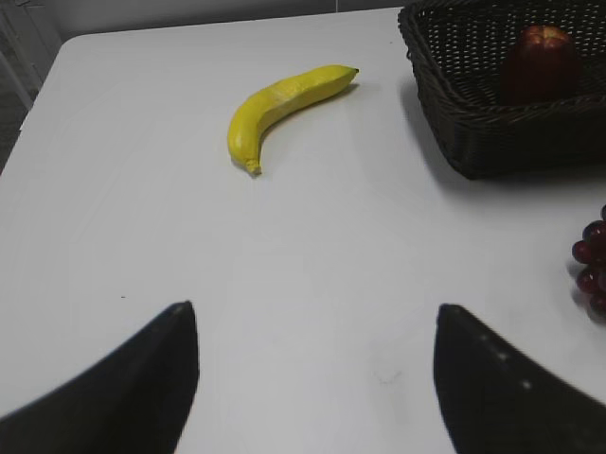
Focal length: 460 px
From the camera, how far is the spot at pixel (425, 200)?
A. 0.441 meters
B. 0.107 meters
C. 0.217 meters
A. 0.441 meters

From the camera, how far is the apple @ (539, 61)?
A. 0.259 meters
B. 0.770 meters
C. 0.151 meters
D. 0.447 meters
D. 0.447 meters

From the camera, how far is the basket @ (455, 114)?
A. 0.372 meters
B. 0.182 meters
A. 0.372 meters

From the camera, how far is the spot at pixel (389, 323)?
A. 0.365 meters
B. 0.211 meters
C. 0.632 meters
A. 0.365 meters

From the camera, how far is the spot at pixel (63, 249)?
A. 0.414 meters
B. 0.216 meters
A. 0.414 meters

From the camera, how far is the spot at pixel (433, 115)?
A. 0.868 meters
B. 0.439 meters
B. 0.439 meters

